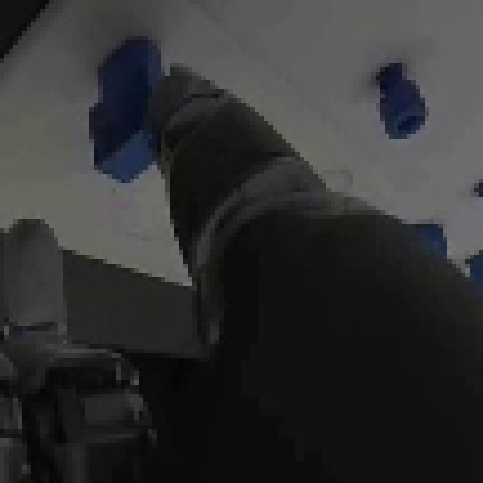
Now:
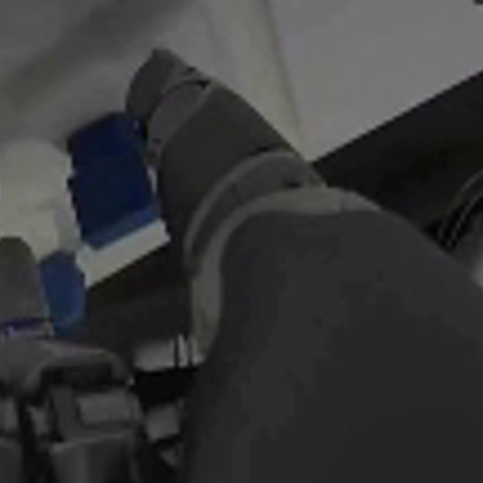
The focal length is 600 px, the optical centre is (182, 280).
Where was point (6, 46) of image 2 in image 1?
out of view
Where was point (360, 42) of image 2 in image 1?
out of view
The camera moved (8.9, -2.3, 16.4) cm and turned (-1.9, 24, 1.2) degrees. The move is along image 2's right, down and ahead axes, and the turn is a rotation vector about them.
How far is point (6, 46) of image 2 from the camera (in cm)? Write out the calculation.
In image 1: out of view, so can't triangulate
Estimated depth ~ 13.3 cm
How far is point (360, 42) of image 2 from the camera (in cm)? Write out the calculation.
In image 1: out of view, so can't triangulate
Estimated depth ~ 18.7 cm
